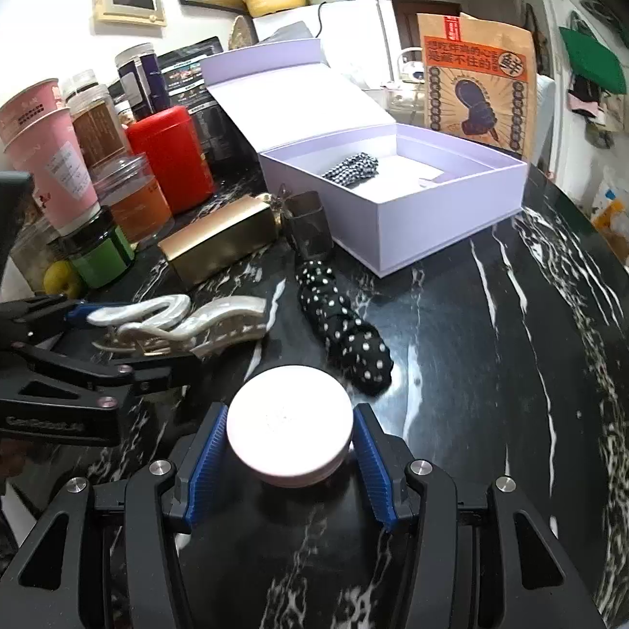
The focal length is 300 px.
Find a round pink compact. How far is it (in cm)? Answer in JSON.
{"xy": [290, 442], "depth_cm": 10.2}
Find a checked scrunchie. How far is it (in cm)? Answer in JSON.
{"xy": [353, 167], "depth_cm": 31.0}
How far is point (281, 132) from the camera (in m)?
0.325
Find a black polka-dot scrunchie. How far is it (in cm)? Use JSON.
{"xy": [343, 332], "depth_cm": 15.8}
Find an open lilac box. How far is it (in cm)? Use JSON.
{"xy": [438, 217], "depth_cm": 19.6}
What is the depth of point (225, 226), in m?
0.238
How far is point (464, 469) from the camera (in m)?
0.113
